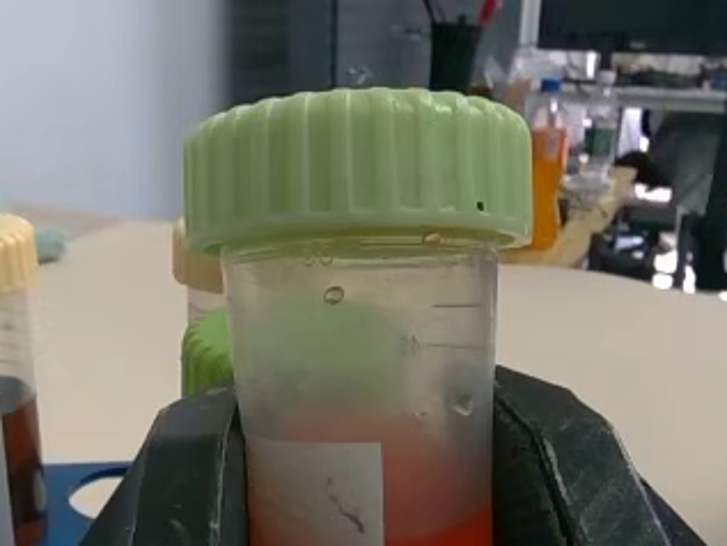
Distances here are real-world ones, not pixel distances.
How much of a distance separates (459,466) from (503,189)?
0.024m

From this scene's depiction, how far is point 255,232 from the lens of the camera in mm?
76

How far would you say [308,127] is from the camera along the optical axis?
74 mm

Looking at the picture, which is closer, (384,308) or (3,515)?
(384,308)

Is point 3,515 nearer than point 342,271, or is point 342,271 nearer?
point 342,271

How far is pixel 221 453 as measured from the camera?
0.075 meters

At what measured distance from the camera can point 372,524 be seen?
0.076 metres

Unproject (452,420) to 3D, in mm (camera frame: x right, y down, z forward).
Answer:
(8, 13, 79)

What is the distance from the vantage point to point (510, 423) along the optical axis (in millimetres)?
79

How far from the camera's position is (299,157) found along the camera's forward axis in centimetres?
7.4

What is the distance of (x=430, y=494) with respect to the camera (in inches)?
3.03

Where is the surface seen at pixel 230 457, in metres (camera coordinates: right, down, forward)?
(-0.011, 0.016, 0.076)

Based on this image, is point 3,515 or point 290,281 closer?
point 290,281

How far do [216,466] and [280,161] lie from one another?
0.084 ft

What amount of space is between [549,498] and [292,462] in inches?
0.86

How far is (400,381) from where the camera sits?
3.03 inches

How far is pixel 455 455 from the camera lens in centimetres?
7.8

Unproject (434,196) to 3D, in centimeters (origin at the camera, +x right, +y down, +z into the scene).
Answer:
(0.6, -0.6, 7.5)

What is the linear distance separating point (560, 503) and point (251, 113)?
40 mm

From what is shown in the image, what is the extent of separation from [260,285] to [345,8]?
102.7cm

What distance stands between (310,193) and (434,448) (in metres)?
0.024
